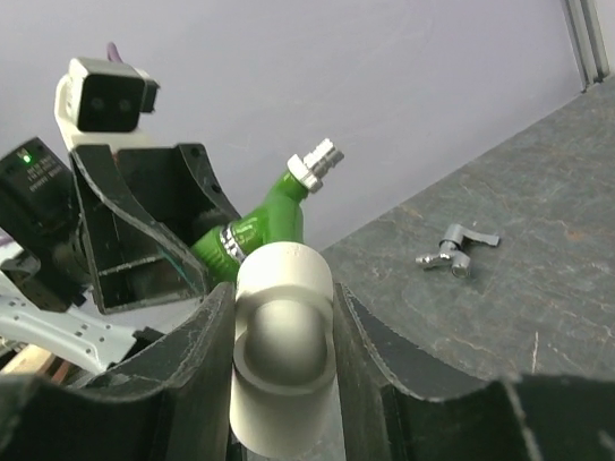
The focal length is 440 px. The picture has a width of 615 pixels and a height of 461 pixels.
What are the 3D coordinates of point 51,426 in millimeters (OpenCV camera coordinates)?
(-23, 17, 38)

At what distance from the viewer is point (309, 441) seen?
0.145m

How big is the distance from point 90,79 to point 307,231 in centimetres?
57.8

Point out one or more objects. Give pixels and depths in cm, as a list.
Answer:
- green faucet [261,225]: 22.7 cm

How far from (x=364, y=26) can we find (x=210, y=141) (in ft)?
0.980

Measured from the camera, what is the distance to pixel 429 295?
540mm

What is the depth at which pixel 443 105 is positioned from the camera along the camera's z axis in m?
0.756

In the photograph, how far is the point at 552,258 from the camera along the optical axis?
0.486 metres

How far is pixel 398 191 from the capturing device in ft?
2.663

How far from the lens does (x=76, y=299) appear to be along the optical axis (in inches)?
14.71

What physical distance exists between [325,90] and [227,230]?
20.97 inches

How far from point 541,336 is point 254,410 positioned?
371 millimetres

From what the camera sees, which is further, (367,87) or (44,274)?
(367,87)

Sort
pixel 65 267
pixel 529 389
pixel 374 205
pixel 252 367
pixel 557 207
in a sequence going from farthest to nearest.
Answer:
pixel 374 205 > pixel 557 207 > pixel 65 267 > pixel 252 367 > pixel 529 389

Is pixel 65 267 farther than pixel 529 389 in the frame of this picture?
Yes

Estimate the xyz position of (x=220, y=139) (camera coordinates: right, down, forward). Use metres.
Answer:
(-0.142, -0.148, 0.718)

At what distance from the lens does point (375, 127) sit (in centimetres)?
75.3

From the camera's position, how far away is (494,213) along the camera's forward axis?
594mm
